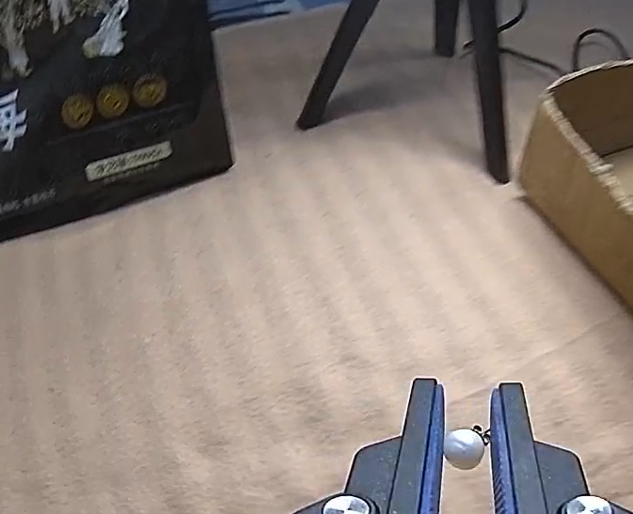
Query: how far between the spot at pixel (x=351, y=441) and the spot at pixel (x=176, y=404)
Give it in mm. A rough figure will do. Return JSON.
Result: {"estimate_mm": 73}
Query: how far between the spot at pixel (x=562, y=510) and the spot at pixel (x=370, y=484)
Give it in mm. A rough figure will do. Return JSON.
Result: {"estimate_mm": 31}
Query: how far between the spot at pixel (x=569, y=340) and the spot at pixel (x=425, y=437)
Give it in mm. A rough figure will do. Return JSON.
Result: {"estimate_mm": 164}
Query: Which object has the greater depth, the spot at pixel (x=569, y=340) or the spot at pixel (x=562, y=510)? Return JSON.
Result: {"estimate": "spot at pixel (x=569, y=340)"}
